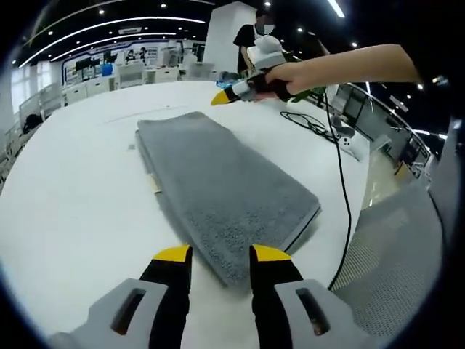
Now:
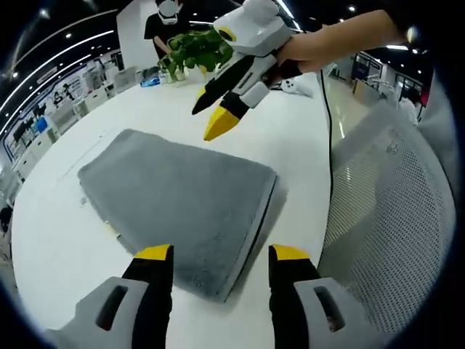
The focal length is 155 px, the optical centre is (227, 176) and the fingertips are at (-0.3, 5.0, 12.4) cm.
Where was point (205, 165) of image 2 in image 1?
[263, 172]
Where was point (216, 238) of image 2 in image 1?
[257, 232]
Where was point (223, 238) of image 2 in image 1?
[263, 235]
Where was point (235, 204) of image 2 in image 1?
[282, 213]
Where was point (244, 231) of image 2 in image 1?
[282, 237]
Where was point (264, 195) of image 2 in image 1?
[306, 217]
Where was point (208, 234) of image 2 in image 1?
[251, 226]
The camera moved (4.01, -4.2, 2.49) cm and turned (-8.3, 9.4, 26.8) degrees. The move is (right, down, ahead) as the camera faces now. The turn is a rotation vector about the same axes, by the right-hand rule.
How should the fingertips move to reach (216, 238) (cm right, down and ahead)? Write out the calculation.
In image 1: (257, 232)
Lens distortion: small
With the camera's turn undone = (257, 232) rotated by (8.3, -9.4, -26.8) degrees = (247, 195)
Disparity in y = 195 − 238 = -43 px
Pixels from centre = 195 − 176 = 19 px
Depth = (focal length × move down − pixels from centre × move ahead) ÷ disparity = (155 × (-4.2) − 19 × 2.49) ÷ (-43) = (-651 − 47.31) ÷ (-43) = -698.31 ÷ (-43) = 16.2 cm
Right of the camera ≈ -1.2 cm
Down from the camera ≈ 6.8 cm
From the fingertips = (right, down, depth) − fingertips = (-1.2, 6.8, 16.2) − (-0.3, 5.0, 12.4) = (-0.9, 1.8, 3.8) cm
Is that point where the fingertips would close? no
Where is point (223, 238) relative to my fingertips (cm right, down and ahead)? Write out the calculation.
In image 1: (263, 235)
Lens distortion: small
With the camera's turn undone = (263, 235) rotated by (8.3, -9.4, -26.8) degrees = (253, 195)
Disparity in y = 195 − 238 = -43 px
Pixels from centre = 195 − 176 = 19 px
Depth = (focal length × move down − pixels from centre × move ahead) ÷ disparity = (155 × (-4.2) − 19 × 2.49) ÷ (-43) = (-651 − 47.31) ÷ (-43) = -698.31 ÷ (-43) = 16.2 cm
Right of the camera ≈ -0.5 cm
Down from the camera ≈ 6.9 cm
From the fingertips = (right, down, depth) − fingertips = (-0.5, 6.9, 16.2) − (-0.3, 5.0, 12.4) = (-0.2, 1.9, 3.8) cm
Is that point where the fingertips would close? no
